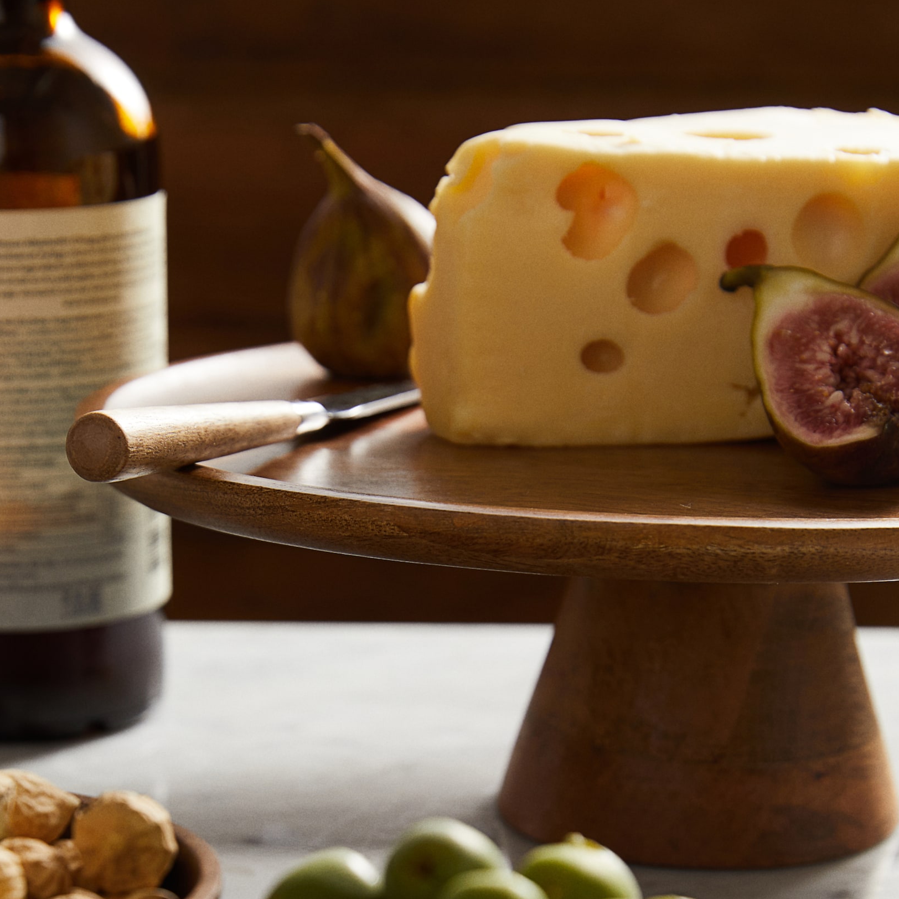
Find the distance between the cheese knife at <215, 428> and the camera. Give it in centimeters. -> 78.8
